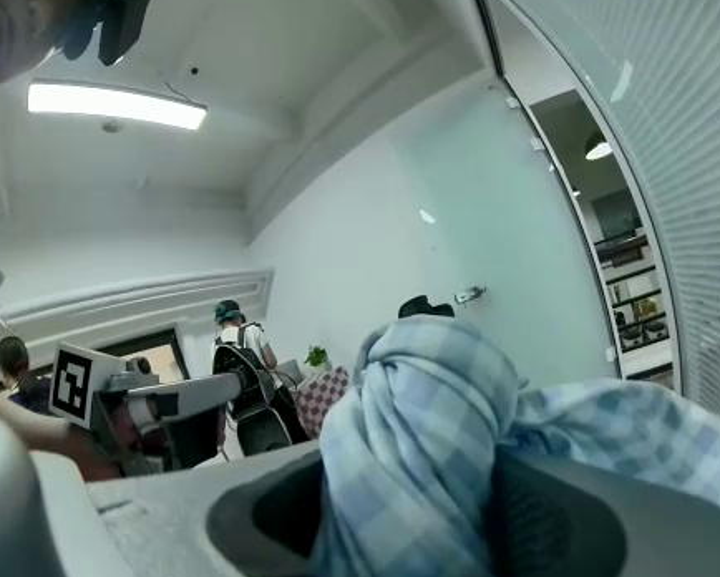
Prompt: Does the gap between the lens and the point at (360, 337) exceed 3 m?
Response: no

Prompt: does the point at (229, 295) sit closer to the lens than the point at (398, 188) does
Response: no

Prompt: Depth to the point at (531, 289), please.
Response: The distance from the camera to the point at (531, 289) is 1.37 m.

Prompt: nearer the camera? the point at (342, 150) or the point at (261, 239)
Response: Depth-wise, of the point at (342, 150) and the point at (261, 239), the nearer is the point at (342, 150).

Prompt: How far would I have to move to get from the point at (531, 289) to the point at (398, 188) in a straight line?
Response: The distance from the point at (531, 289) to the point at (398, 188) is 1.24 m.

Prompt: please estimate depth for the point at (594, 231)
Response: The camera depth at the point at (594, 231) is 1.27 m.

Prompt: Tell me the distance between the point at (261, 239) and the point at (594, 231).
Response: The direct distance between the point at (261, 239) and the point at (594, 231) works out to 3.43 m.

